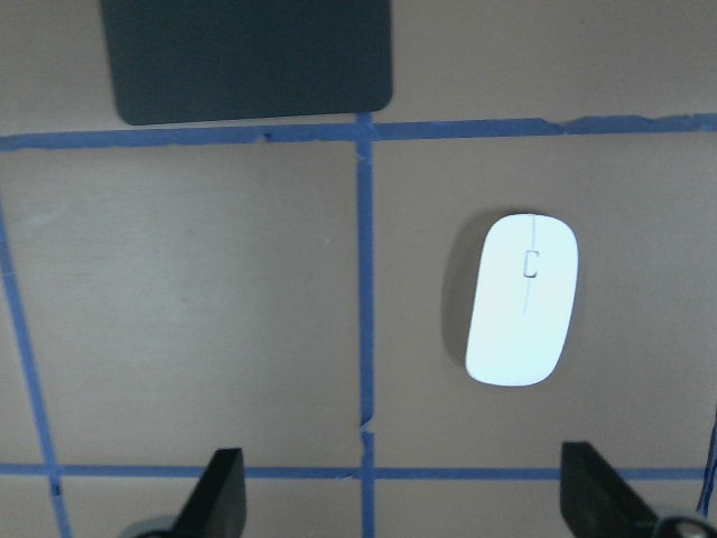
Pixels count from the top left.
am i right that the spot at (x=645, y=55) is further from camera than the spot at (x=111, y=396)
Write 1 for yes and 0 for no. 0
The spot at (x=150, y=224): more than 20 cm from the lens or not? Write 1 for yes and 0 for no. 1
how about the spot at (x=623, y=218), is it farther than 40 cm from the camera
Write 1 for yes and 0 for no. 0
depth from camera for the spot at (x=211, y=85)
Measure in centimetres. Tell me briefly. Close to 30.0 cm.
